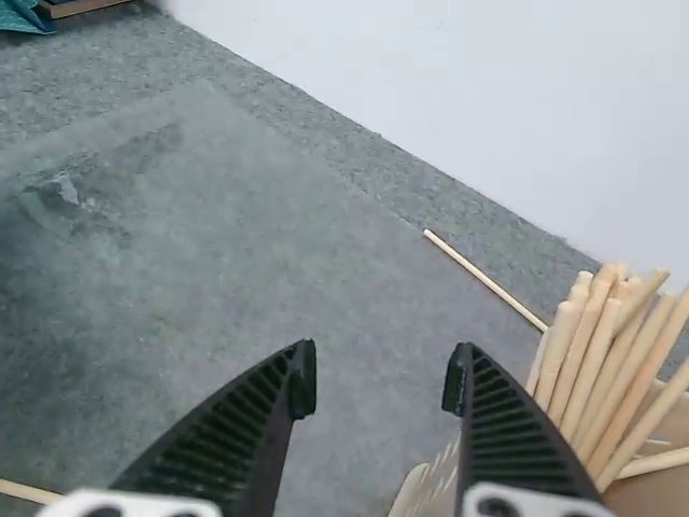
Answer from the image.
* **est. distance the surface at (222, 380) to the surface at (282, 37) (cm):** 38.1
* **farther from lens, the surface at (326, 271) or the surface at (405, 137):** surface at (405, 137)
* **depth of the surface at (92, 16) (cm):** 52.3
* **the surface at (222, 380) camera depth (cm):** 30.2
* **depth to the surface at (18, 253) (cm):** 32.8
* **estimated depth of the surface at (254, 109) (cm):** 48.0
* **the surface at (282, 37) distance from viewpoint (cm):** 52.0
